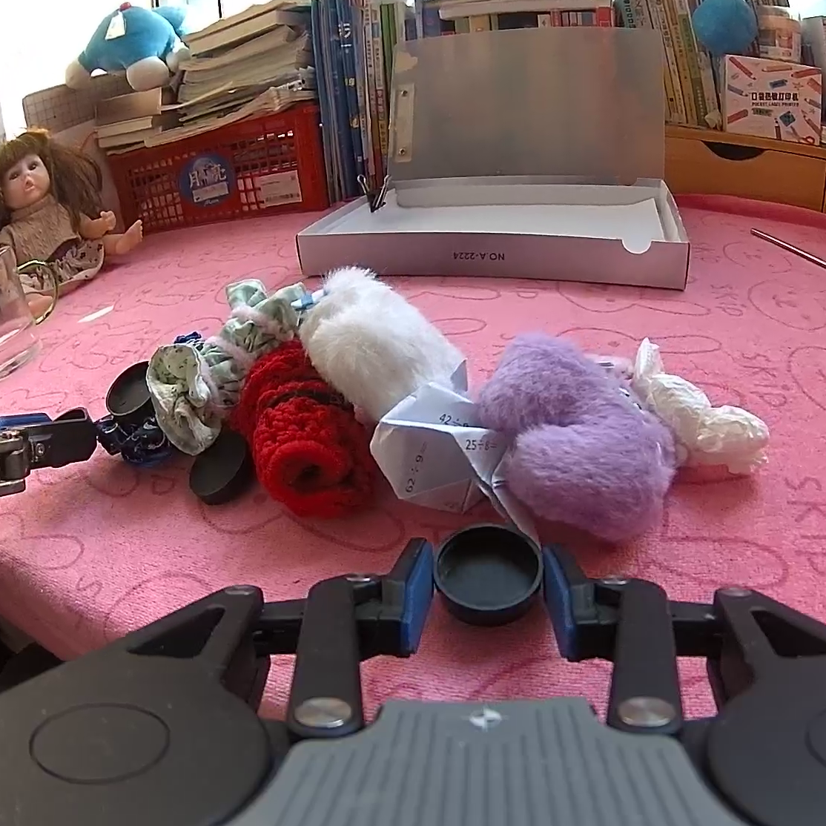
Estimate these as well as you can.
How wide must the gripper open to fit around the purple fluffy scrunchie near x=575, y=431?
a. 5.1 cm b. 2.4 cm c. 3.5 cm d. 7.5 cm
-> d.
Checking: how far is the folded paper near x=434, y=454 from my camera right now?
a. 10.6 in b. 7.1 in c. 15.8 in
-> b.
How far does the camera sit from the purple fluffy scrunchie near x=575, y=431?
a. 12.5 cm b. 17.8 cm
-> b.
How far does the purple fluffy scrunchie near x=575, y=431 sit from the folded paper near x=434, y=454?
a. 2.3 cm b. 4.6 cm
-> b.
